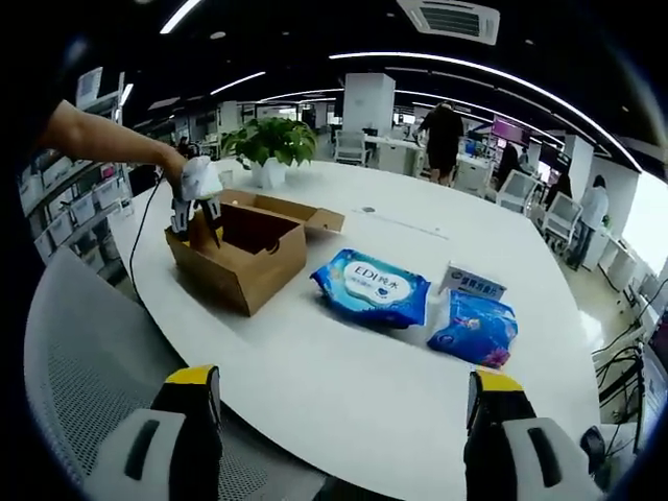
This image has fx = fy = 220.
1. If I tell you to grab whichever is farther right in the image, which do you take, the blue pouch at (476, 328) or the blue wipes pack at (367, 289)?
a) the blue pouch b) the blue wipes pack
a) the blue pouch
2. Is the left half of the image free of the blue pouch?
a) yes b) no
a) yes
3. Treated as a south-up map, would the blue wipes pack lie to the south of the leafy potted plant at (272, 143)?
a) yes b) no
b) no
